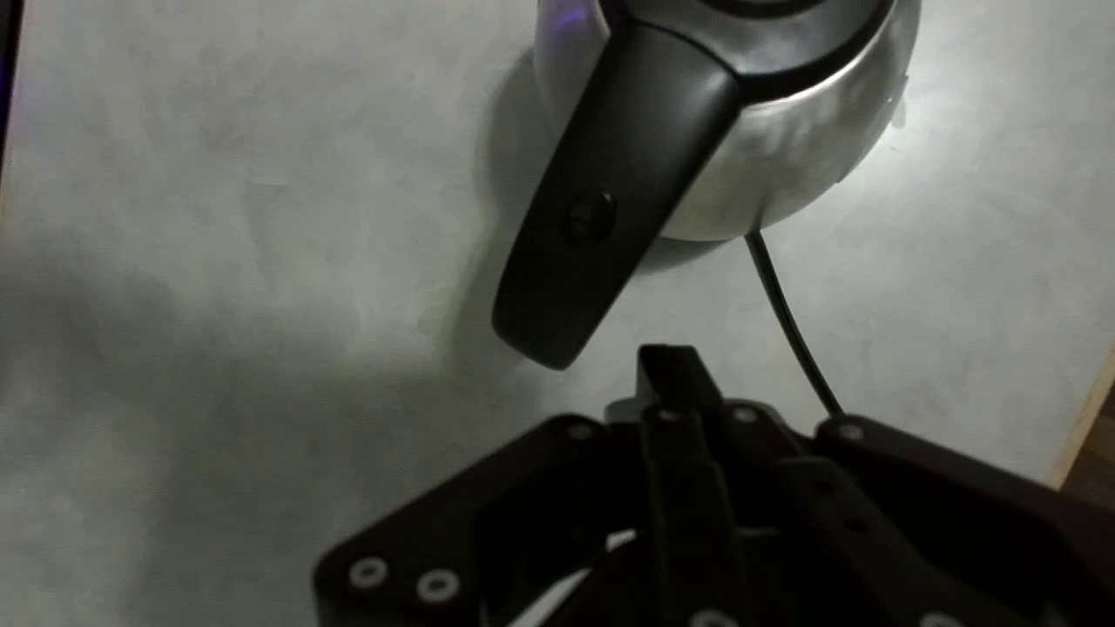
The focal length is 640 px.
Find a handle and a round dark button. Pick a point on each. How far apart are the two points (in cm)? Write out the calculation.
Handle: at (656, 114), depth ≈ 17.3 cm
Round dark button: at (590, 212), depth ≈ 18.0 cm
Difference in the image plane ≈ 3.1 cm
Depth difference = 18.0 - 17.3 = 0.7 cm
Total distance = sqrt(difference in the image plane^2 + depth difference^2) = sqrt(3.1^2 + 0.7^2) = 3.2 cm
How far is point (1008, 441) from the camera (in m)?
0.394
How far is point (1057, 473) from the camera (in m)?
0.393
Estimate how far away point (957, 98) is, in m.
0.373
